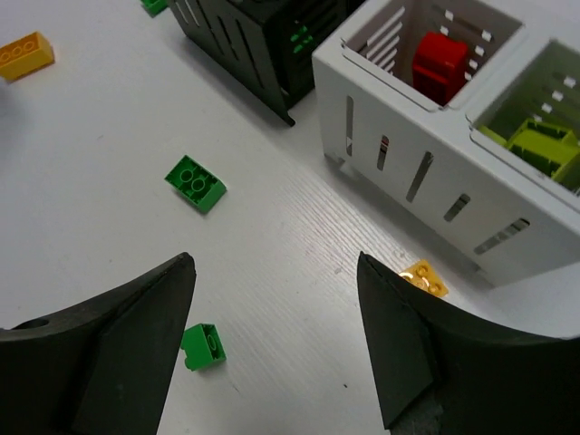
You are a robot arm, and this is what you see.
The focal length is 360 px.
If a printed copy of the photo were rotated by 180 degrees once, where would the yellow brick at x=421, y=275 be, right or left?
Left

Would a person facing the camera need to reach to their left to get the yellow brick at x=421, y=275?
Yes

Compared with the yellow brick at x=421, y=275, does the green lego at x=188, y=177 have more room between it and the photo's bottom edge?
Yes

In the camera image, if the gripper moves a little to the left, is it moving away from or toward the green lego at x=188, y=177?
Toward

